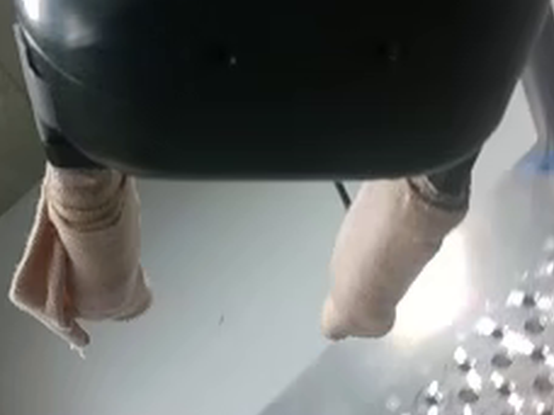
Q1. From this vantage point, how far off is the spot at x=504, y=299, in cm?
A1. Its depth is about 33.0 cm.

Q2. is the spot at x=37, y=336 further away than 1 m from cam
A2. yes

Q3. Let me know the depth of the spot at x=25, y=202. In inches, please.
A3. It's about 90.6 in away.

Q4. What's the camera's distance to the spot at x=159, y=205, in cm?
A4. About 189.5 cm.

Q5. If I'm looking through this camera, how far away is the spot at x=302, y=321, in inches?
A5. I'd estimate 53.6 in.

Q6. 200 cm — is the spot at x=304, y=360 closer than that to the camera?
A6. yes

